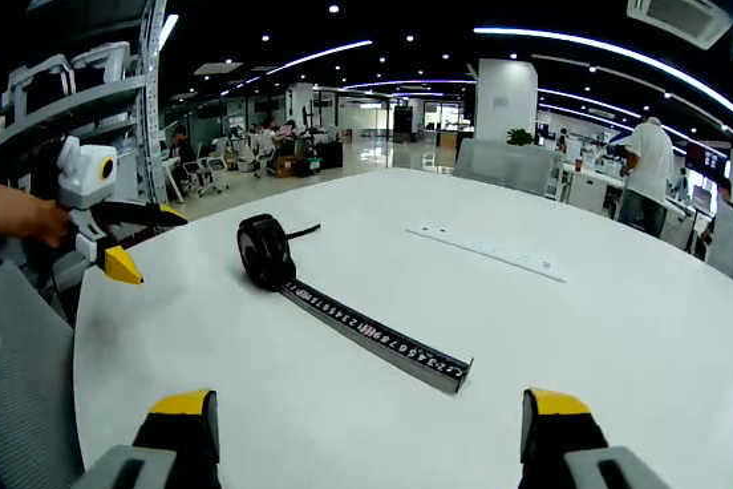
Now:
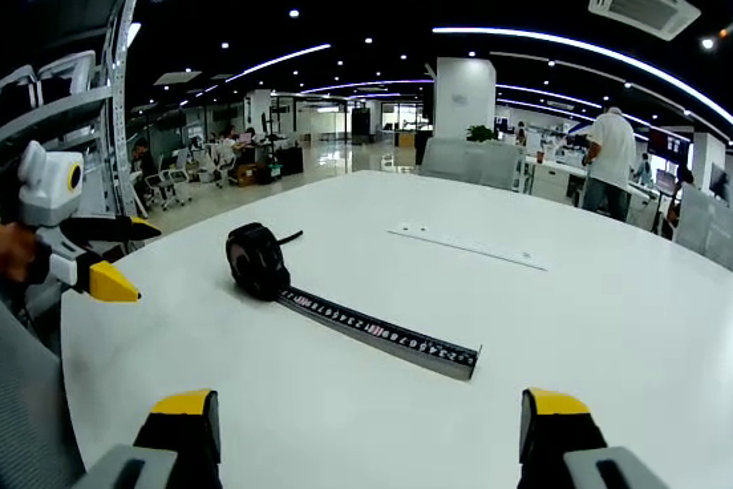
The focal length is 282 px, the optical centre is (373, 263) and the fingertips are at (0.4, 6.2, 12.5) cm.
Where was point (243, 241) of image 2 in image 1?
[251, 231]
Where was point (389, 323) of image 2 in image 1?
[382, 325]
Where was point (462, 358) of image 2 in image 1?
[450, 369]
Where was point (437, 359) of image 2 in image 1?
[425, 368]
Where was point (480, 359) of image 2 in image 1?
[470, 372]
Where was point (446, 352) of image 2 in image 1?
[435, 362]
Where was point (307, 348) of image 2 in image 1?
[299, 342]
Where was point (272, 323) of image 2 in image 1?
[273, 314]
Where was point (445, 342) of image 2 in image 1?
[435, 350]
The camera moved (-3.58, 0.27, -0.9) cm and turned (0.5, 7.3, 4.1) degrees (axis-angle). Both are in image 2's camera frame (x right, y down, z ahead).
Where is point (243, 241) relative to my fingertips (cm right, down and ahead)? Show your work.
Same point in image 1: (251, 231)
Lens distortion: small
Corrected for the turn = (251, 231) rotated by (-0.5, -7.3, -4.1) degrees = (204, 242)
Disparity in x = 204 - 243 = -39 px
Pixels from centre = 204 - 373 = -169 px
Depth = (focal length · move right - pixels from centre · move ahead) / disparity = (282 · (-3.58) - (-169) · (-0.9)) / (-39) = (-1009.56 - 152.1) / (-39) = -1161.66 / (-39) = 29.8 cm
Right of the camera ≈ -15.0 cm
Down from the camera ≈ -2.5 cm
From the fingertips = (right, down, depth) - fingertips = (-15.0, -2.5, 29.8) - (0.4, 6.2, 12.5) = (-15.4, -8.7, 17.3) cm
Between the fingers? no
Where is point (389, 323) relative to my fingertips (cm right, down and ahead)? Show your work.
Same point in image 1: (382, 325)
Lens distortion: small
Corrected for the turn = (382, 325) rotated by (-0.5, -7.3, -4.1) degrees = (351, 328)
Disparity in x = 351 - 389 = -38 px
Pixels from centre = 351 - 373 = -22 px
Depth = (focal length · move right - pixels from centre · move ahead) / disparity = (282 · (-3.58) - (-22) · (-0.9)) / (-38) = (-1009.56 - 19.8) / (-38) = -1029.36 / (-38) = 27.1 cm
Right of the camera = (x - centre x) · depth / focal length = (389 - 373) · 27.1 / 282 = 1.5 cm
Down from the camera = (y - centre y) · depth / focal length = (323 - 263) · 27.1 / 282 = 5.8 cm
From the fingertips = (right, down, depth) - fingertips = (1.5, 5.8, 27.1) - (0.4, 6.2, 12.5) = (1.1, -0.4, 14.6) cm
Between the fingers? no
